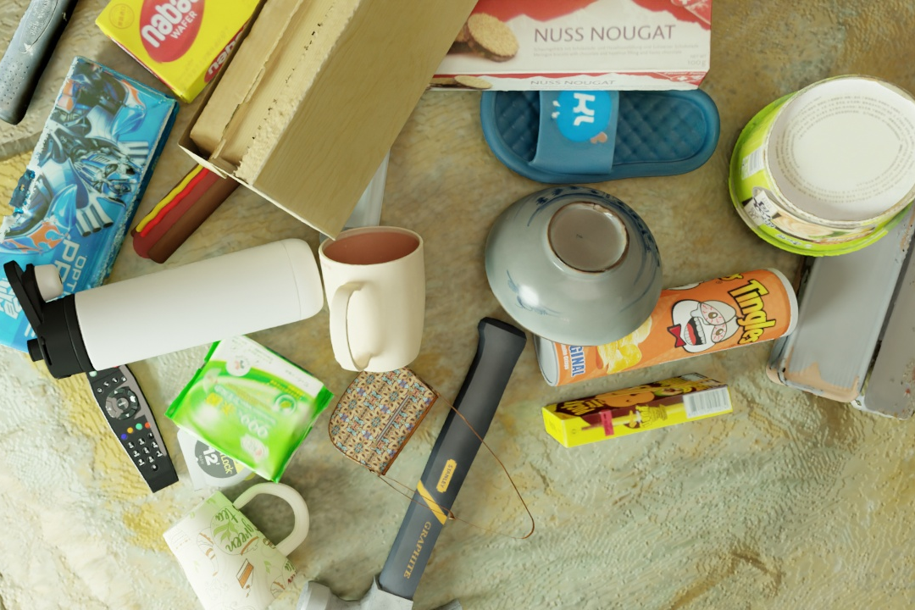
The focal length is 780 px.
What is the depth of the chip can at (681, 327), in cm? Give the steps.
Opposite edges: (536, 354), (796, 297)
Real size across the line of sight ≈ 23.2 cm
Size in the image = √((796 - 536)² + (354 - 297)²) = 266 px
Distance = focal length × real size / size in the image = 780 × 23.2 / 266 = 68.0 cm
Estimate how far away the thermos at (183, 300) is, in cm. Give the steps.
Opposite edges: (28, 320), (322, 296)
Real size across the line of sight ≈ 23.7 cm
Size in the image = √((322 - 28)² + (320 - 296)²) = 295 px
Distance = focal length × real size / size in the image = 780 × 23.7 / 295 = 62.7 cm
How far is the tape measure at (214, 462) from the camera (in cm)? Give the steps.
Opposite edges: (177, 432), (251, 477)
Real size across the line of sight ≈ 7.6 cm
Size in the image = √((251 - 177)² + (477 - 432)²) = 87 px
Distance = focal length × real size / size in the image = 780 × 7.6 / 87 = 68.1 cm
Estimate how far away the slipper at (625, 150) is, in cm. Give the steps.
Opposite edges: (483, 135), (719, 134)
Real size across the line of sight ≈ 20.1 cm
Size in the image = √((719 - 483)² + (135 - 134)²) = 236 px
Distance = focal length × real size / size in the image = 780 × 20.1 / 236 = 66.4 cm
